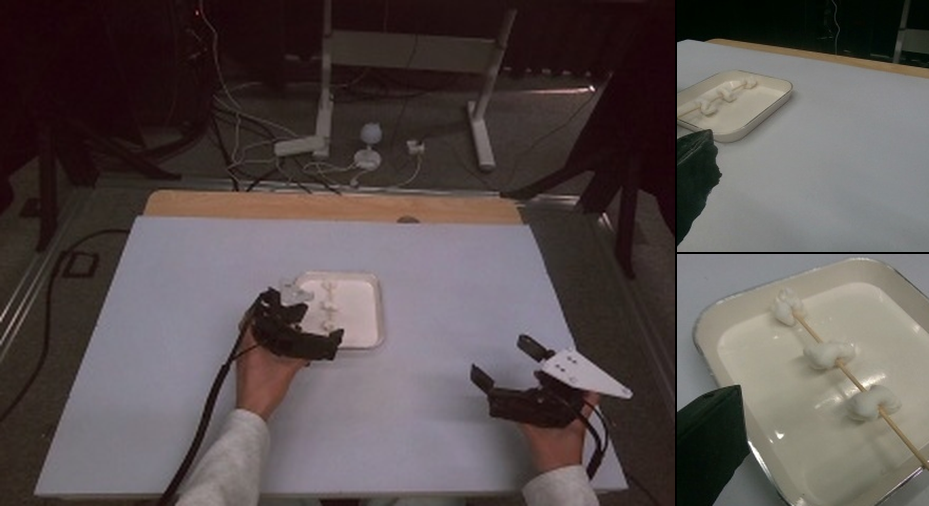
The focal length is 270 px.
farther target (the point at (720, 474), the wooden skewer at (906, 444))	wooden skewer at (906, 444)
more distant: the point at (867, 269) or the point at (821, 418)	point at (867, 269)
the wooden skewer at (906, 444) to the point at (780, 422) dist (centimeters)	7.0
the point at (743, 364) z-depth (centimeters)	17.5
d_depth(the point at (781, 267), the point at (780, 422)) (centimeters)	7.8
